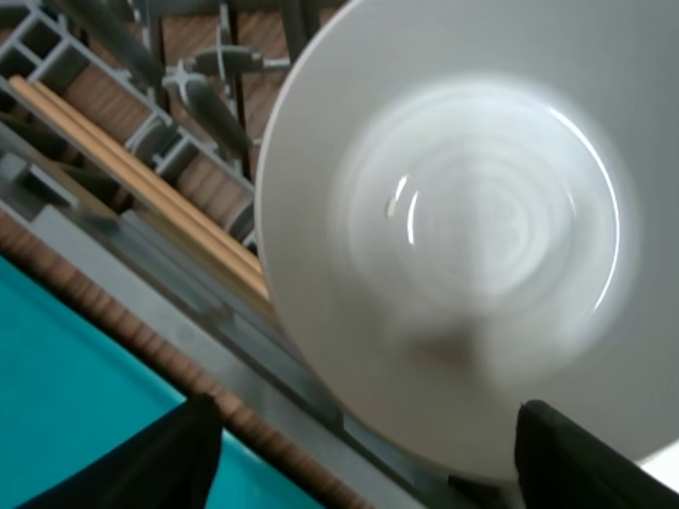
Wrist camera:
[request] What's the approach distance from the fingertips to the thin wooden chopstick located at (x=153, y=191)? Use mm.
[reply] Estimated 122 millimetres.
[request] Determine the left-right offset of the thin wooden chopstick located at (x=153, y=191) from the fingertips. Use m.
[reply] 0.09 metres to the left, approximately.
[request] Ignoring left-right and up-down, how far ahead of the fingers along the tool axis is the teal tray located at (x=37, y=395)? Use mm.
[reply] Approx. 99 millimetres.
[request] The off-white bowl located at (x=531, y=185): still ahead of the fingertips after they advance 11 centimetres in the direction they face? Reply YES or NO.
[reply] NO
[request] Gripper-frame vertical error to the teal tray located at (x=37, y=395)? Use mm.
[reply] The up/down offset of the teal tray located at (x=37, y=395) from the tool axis, in gripper coordinates, is 87 millimetres down.
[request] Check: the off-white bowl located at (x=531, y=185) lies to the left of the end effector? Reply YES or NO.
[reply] NO
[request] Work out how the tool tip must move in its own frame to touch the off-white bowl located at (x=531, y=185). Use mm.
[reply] Move 50 millimetres to the right, 29 millimetres up and 66 millimetres forward.
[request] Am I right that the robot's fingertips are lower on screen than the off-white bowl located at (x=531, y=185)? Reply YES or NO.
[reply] YES.
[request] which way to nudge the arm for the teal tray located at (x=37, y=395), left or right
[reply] Looks like left.
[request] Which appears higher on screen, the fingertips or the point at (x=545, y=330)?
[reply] The point at (x=545, y=330) is higher in the camera image.
